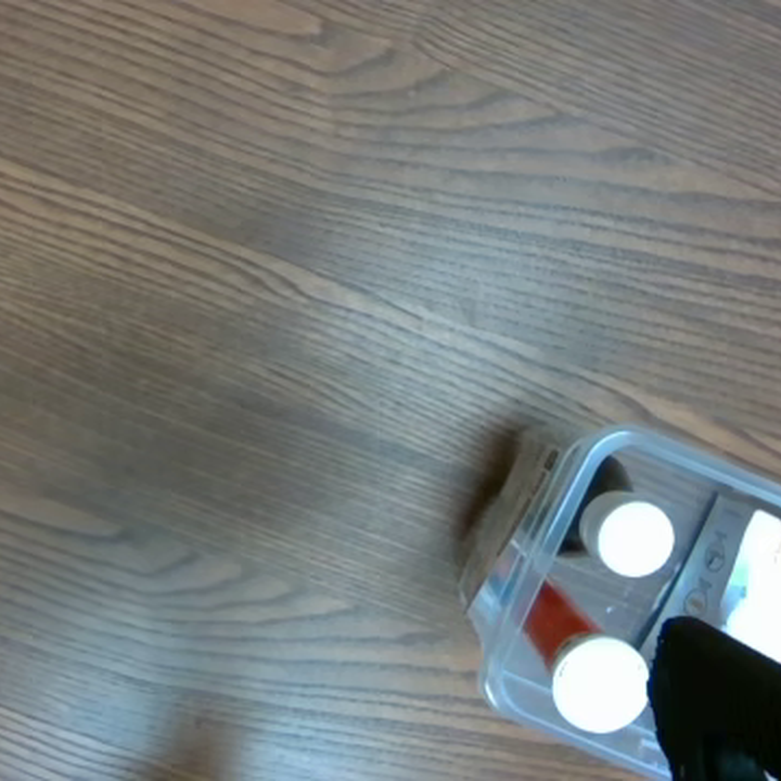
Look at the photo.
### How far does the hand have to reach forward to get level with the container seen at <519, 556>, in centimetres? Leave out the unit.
16.3

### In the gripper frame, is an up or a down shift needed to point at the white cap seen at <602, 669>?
down

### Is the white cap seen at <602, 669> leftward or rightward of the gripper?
right

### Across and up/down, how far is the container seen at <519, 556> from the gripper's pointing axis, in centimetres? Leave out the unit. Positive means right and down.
[+8.6, +11.8]

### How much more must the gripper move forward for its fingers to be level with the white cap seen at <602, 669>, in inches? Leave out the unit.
4.2

